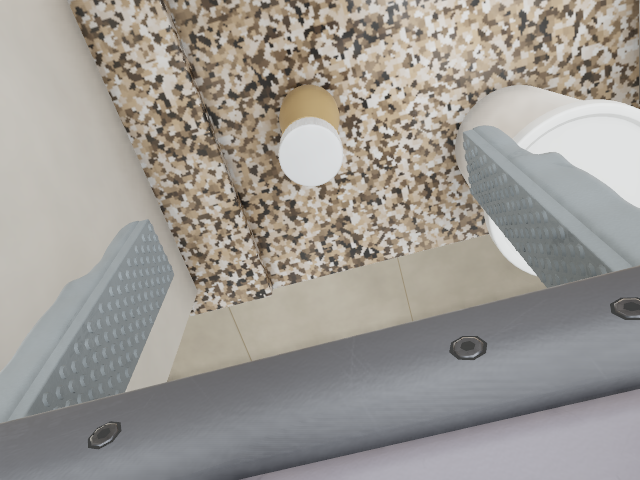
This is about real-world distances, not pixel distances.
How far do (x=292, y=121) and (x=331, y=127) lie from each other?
0.02 m

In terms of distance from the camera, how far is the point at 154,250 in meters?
0.18

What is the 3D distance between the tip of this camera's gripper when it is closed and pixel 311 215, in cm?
21.3

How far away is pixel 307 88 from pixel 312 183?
0.09 meters

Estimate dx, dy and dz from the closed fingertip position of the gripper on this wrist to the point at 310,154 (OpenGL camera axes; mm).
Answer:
(-2, 33, -89)

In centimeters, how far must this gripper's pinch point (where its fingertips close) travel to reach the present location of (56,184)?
14.5

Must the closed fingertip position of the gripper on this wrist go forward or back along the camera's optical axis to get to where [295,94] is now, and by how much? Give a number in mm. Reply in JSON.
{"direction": "forward", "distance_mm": 150}

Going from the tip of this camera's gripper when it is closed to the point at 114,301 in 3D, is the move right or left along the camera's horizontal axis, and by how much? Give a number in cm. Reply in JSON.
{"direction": "left", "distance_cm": 5.4}

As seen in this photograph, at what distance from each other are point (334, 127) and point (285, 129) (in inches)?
1.05

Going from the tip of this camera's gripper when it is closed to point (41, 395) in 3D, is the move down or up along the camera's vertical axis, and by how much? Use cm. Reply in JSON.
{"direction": "down", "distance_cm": 4.3}

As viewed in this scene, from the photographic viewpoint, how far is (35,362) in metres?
0.12

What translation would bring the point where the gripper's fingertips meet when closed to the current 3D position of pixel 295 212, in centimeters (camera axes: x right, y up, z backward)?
(-1.5, 0.9, -21.2)

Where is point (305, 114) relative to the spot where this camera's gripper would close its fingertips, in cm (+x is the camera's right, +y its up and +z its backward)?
(-0.5, 6.0, -11.4)

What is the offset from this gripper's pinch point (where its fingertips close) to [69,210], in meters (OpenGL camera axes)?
(-0.122, 0.003, -0.077)

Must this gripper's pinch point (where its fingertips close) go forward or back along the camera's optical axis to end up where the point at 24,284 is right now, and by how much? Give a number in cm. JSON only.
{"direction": "forward", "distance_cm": 3.0}

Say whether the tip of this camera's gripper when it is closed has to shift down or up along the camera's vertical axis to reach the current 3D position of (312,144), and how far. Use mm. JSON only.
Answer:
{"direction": "up", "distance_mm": 38}

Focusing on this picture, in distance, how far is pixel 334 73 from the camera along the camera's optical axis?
1.158 ft

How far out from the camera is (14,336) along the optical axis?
0.20 m

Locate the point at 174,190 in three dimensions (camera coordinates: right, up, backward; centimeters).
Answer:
(-10.4, 3.5, -37.6)

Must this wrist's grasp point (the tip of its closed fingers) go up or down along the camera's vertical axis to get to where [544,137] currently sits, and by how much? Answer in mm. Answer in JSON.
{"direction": "up", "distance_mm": 40}
